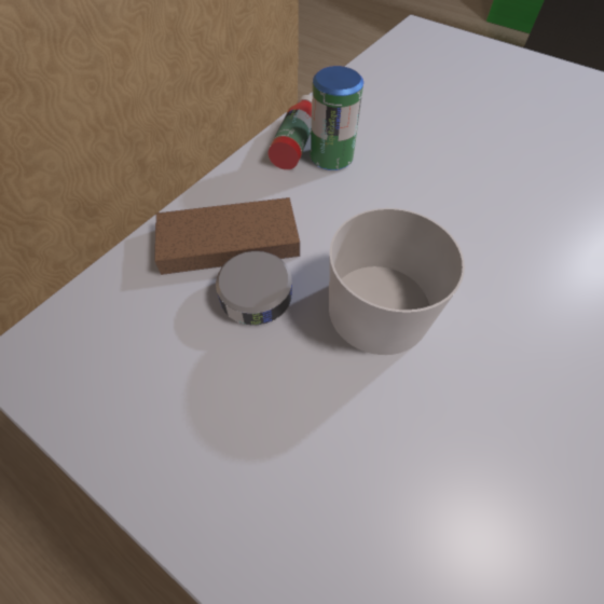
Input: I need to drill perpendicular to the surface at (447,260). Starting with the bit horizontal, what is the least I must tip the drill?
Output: ~3°
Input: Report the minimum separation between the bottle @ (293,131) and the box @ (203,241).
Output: ~8.4 centimetres
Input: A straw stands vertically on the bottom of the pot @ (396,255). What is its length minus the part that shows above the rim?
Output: ~9.0 centimetres
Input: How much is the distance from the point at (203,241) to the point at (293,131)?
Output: ~22.4 centimetres
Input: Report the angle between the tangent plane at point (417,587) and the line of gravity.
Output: ~90°
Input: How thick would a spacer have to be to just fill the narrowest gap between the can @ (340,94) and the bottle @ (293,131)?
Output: ~0.7 centimetres
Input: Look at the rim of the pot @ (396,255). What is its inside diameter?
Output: ~12.4 centimetres
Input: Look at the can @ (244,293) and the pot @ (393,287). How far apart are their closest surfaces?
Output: ~4.2 centimetres
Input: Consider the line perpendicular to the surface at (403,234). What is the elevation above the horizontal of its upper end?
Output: ~3°
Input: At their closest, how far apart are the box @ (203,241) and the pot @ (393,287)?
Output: ~6.0 centimetres
